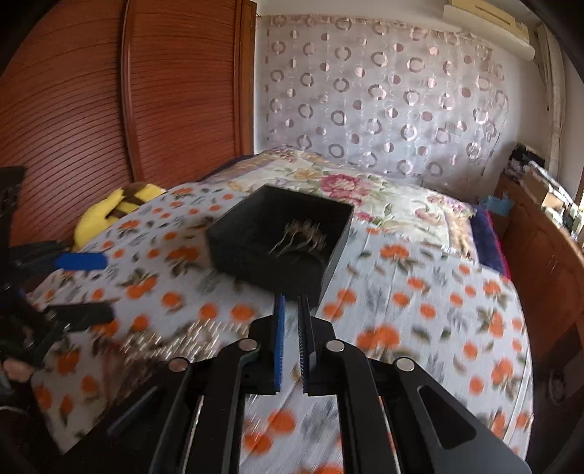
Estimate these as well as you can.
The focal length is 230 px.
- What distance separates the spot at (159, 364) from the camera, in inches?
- 5.9 inches
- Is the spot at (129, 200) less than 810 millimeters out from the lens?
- Yes
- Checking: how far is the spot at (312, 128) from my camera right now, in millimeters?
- 1956 millimeters
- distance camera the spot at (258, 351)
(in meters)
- 0.078 meters
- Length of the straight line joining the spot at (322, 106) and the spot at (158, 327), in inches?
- 84.4 inches
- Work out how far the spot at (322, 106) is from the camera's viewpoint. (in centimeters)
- 177.9 centimeters
